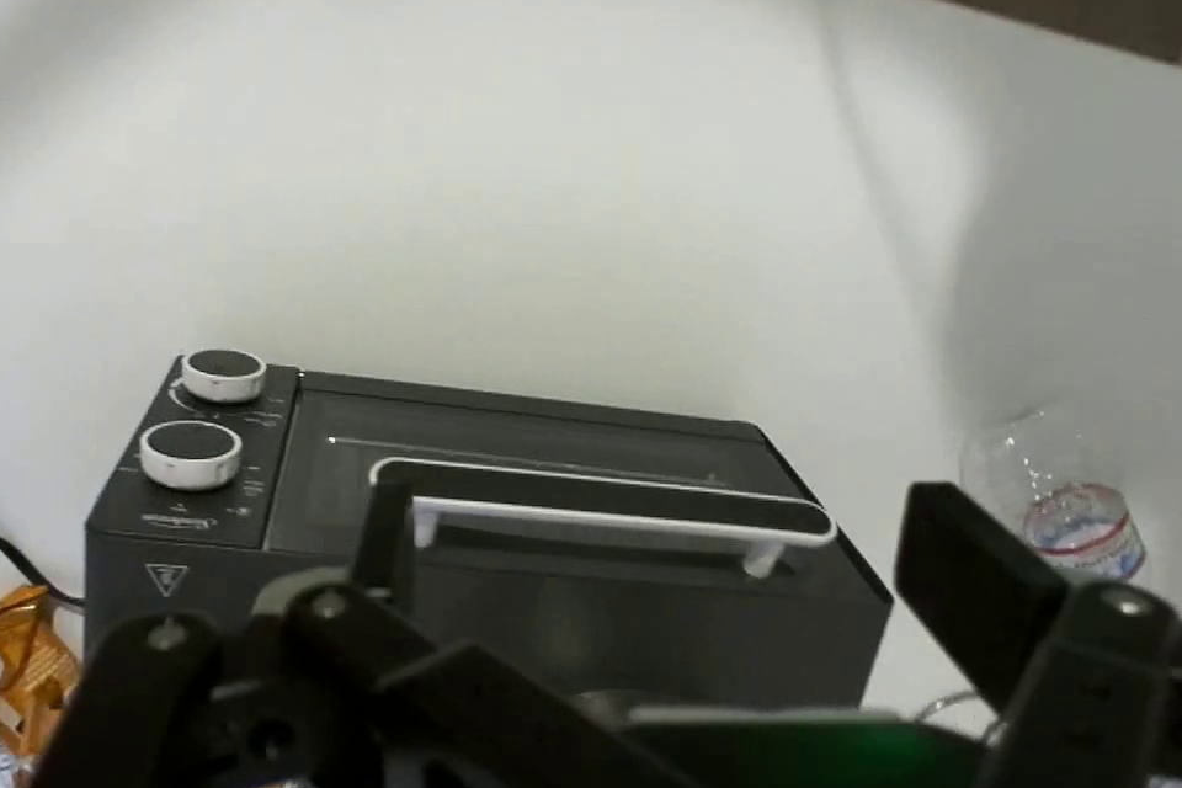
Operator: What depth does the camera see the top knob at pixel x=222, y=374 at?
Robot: 45.9 cm.
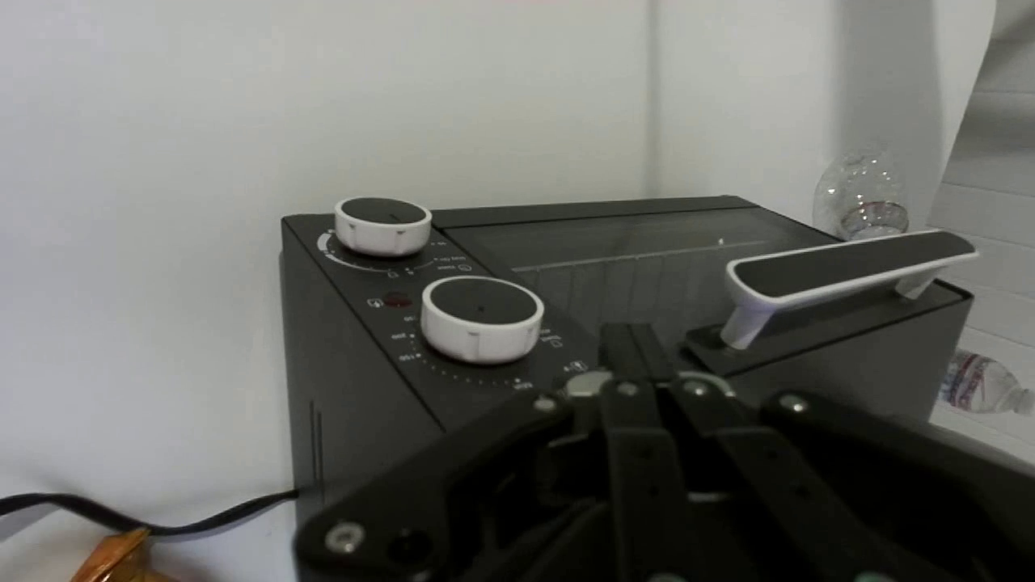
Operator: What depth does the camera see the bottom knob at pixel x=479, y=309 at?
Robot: 19.5 cm.
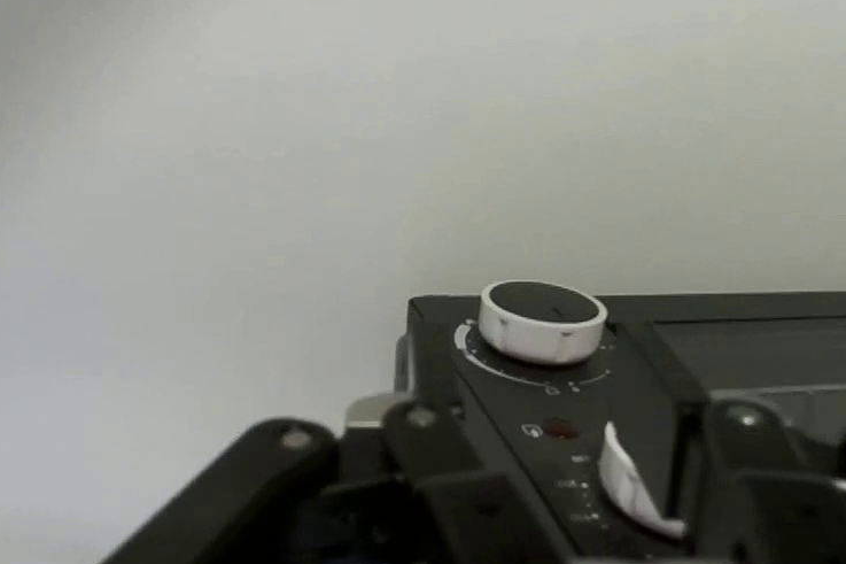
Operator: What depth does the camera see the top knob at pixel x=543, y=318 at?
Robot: 26.4 cm.
